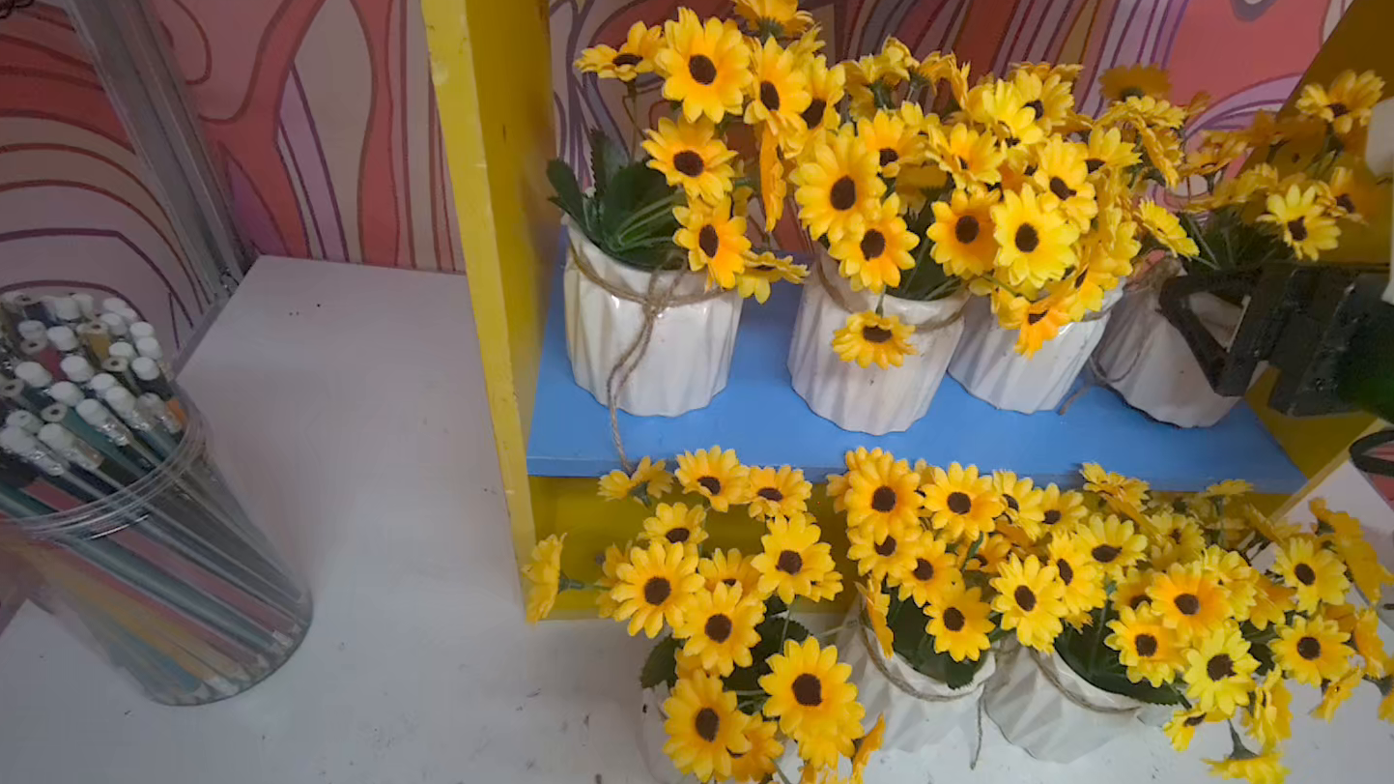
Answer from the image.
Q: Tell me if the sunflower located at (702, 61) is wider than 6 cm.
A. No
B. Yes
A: A
